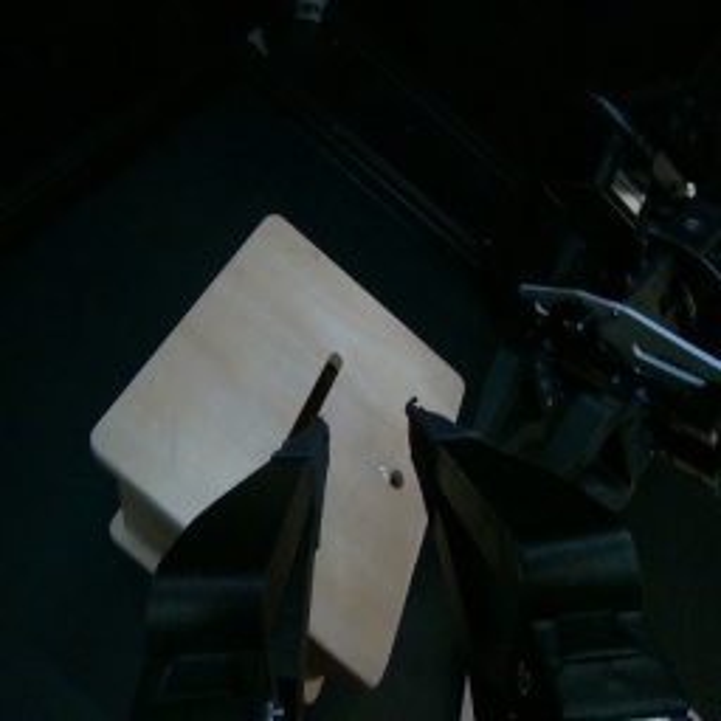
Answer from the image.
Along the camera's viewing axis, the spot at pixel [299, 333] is 26 centimeters out.
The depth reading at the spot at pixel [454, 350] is 47 centimeters.
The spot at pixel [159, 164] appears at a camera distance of 43 centimeters.
